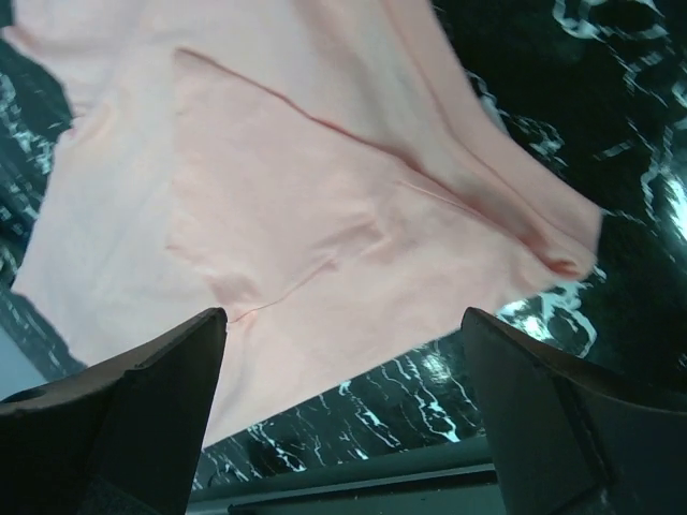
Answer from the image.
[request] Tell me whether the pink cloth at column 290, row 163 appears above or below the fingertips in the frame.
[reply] Above.
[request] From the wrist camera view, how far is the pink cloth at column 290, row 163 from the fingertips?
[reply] 6.2 inches.
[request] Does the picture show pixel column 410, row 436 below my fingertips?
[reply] Yes.
